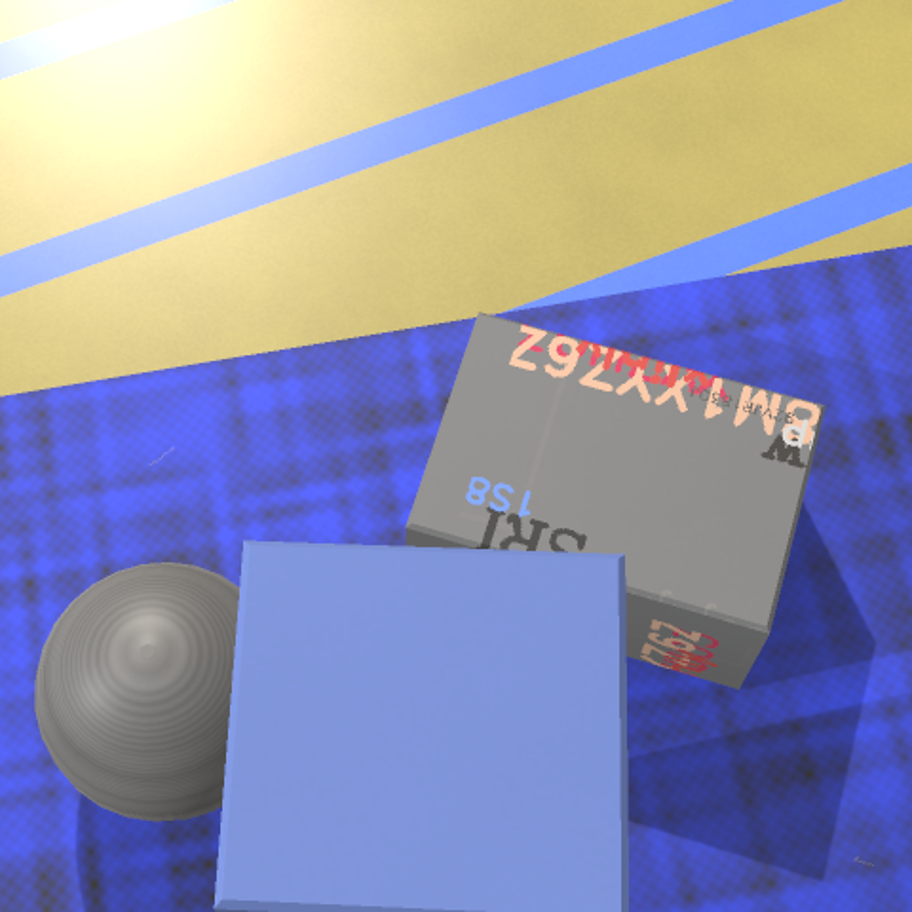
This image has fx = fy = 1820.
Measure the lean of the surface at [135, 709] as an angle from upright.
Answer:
67 deg
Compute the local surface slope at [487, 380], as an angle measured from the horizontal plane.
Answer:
0 deg
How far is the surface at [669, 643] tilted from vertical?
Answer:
0 deg
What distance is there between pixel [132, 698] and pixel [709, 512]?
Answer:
10cm
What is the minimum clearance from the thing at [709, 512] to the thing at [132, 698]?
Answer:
3cm
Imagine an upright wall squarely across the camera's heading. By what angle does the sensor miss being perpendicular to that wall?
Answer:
24 deg
